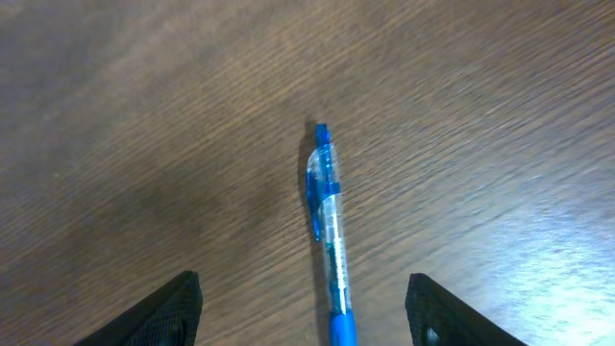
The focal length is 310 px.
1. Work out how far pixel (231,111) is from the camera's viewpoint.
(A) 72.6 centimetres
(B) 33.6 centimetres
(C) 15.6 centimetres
C
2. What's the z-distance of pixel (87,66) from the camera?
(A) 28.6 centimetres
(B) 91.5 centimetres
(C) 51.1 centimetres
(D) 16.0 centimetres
D
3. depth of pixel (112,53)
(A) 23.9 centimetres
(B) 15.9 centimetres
B
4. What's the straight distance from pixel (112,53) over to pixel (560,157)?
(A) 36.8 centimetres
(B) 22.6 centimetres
B
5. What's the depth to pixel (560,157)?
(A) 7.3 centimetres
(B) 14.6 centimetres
B
